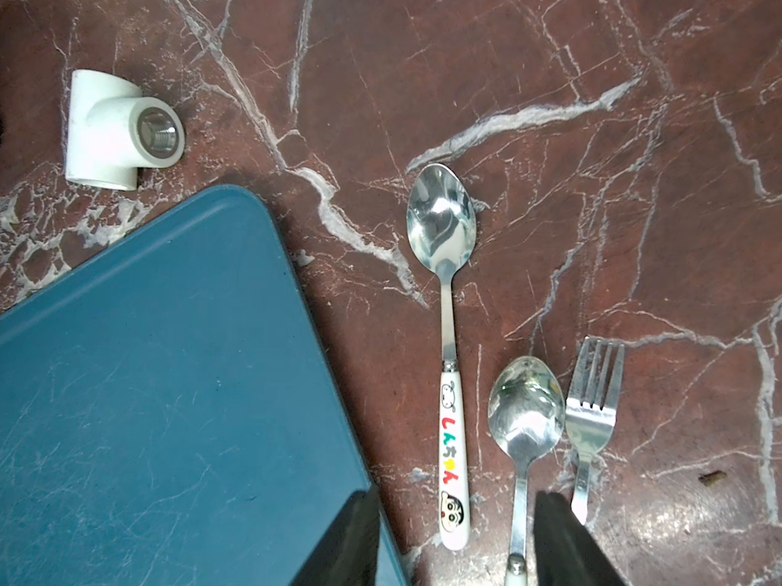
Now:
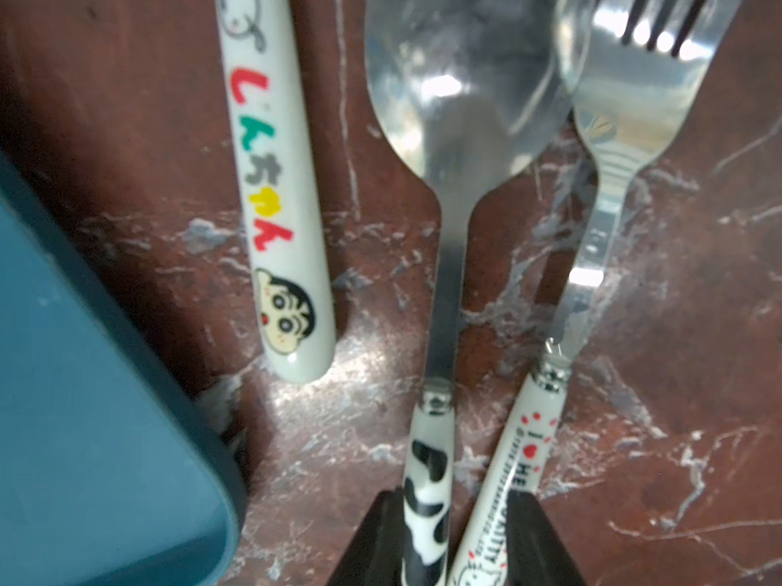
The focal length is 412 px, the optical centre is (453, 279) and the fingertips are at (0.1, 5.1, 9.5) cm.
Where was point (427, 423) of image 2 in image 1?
[513, 579]
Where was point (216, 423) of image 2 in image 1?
[408, 573]
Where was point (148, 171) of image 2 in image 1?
[401, 447]
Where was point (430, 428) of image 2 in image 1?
[514, 582]
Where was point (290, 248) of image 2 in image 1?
[456, 483]
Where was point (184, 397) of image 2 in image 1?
[400, 554]
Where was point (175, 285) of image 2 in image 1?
[401, 497]
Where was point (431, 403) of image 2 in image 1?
[514, 569]
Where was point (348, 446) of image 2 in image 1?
out of view
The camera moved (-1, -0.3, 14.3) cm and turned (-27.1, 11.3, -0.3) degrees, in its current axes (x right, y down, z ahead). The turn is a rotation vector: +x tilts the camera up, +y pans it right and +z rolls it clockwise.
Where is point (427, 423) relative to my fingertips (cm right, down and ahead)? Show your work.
In image 1: (513, 579)
Lens distortion: small, but non-square pixels can throw off triangulation
Depth ≈ 9.9 cm
Right of the camera ≈ -0.6 cm
Down from the camera ≈ 3.2 cm
Offset = (right, down, depth) − fingertips = (-0.6, 3.2, 9.9) − (0.1, 5.1, 9.5) = (-0.7, -1.9, 0.4) cm
Between the fingers? maybe
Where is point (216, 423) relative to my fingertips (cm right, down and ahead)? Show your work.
In image 1: (408, 573)
Lens distortion: small
Without the rotation = (408, 573) rotated by (27.1, -11.3, 0.3) degrees = (337, 345)
Parallax in x = 337 − 216 = 121 px
Pixels from centre = 337 − 453 = -116 px
Depth = (focal length × move right − pixels from centre × move ahead) ÷ parallax = (412 × (-1) − (-116) × 14.3) ÷ 121 = (-412 − (-1658.8)) ÷ 121 = 1246.8 ÷ 121 = 10.3 cm
Right of the camera ≈ -5.9 cm
Down from the camera ≈ 3.4 cm
Offset = (right, down, depth) − fingertips = (-5.9, 3.4, 10.3) − (0.1, 5.1, 9.5) = (-6.0, -1.7, 0.8) cm
Between the fingers? no
